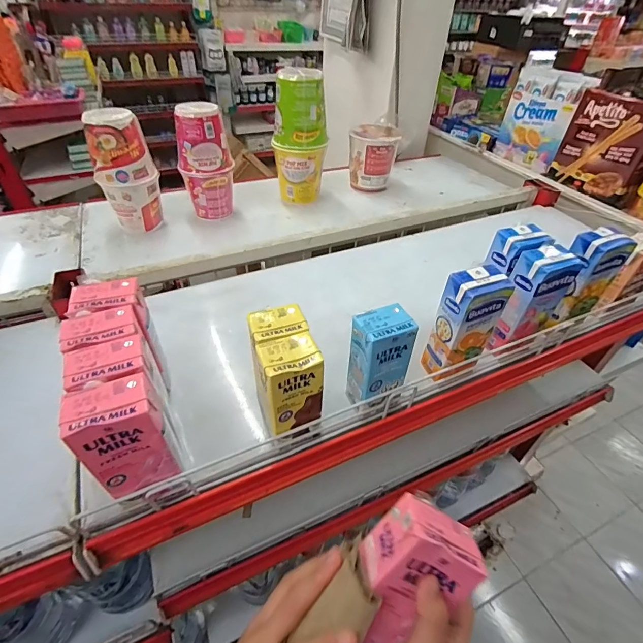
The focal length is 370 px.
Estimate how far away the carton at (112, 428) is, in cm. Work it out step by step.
Edges: (97, 384), (130, 494)
Physical size ≈ 8.8 cm
Apparent size = sqrt((130 - 97)^2 + (494 - 384)^2) = 115 px
Depth = focal length * physical size / apparent size = 370 * 8.8 / 115 = 28.3 cm
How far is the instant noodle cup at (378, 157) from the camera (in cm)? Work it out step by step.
Edges: (375, 123), (374, 192)
Physical size ≈ 14.4 cm
Apparent size = sqrt((375 - 374)^2 + (192 - 123)^2) = 69 px
Depth = focal length * physical size / apparent size = 370 * 14.4 / 69 = 77.2 cm
